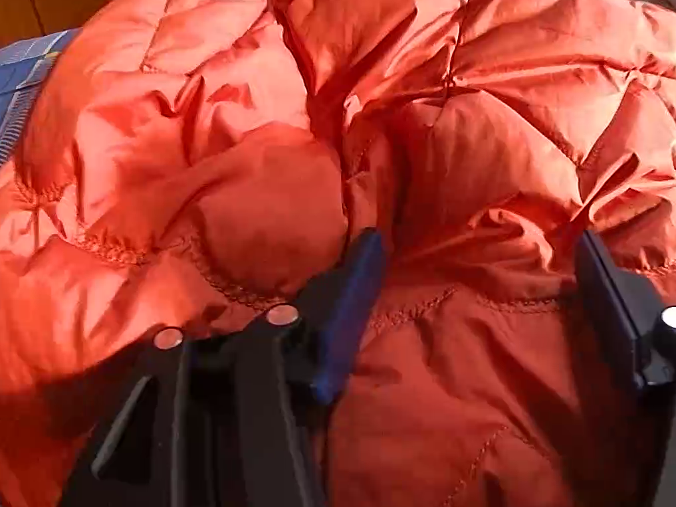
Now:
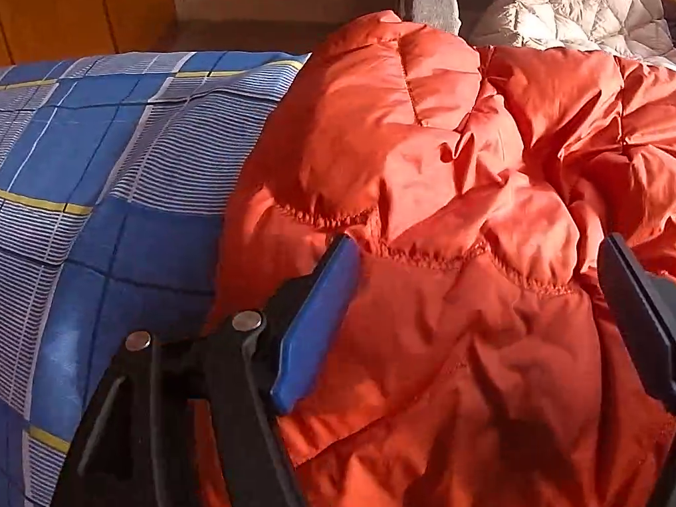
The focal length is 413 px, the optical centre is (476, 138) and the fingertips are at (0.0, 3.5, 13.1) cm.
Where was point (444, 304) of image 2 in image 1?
[112, 313]
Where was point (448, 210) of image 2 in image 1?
[161, 183]
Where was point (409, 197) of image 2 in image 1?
[110, 165]
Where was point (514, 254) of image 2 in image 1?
[223, 245]
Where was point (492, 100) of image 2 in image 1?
[261, 32]
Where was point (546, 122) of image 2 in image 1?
[333, 58]
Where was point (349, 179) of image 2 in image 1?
[51, 143]
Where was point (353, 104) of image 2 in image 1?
[84, 52]
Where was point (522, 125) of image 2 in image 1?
[304, 64]
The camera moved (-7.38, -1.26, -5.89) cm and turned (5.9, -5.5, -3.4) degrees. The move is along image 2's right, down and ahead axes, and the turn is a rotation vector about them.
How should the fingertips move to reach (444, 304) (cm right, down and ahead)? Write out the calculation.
Same point in image 1: (112, 313)
Lens distortion: too large to triangulate
Depth by eye: about 12.8 cm
Right of the camera: about -1.0 cm
Down from the camera: about 5.5 cm
Offset = (right, down, depth) - fingertips = (-1.0, 5.5, 12.8) - (0.0, 3.5, 13.1) = (-1.0, 2.0, -0.3) cm
Between the fingers? no
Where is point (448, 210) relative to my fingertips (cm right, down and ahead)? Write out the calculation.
Same point in image 1: (161, 183)
Lens distortion: too large to triangulate
Depth by eye: about 15.6 cm
Right of the camera = (x - centre x) * depth / focal length = (448 - 476) * 15.6 / 413 = -1.1 cm
Down from the camera = (y - centre y) * depth / focal length = (210 - 138) * 15.6 / 413 = 2.7 cm
Offset = (right, down, depth) - fingertips = (-1.1, 2.7, 15.6) - (0.0, 3.5, 13.1) = (-1.1, -0.8, 2.5) cm
Between the fingers? no
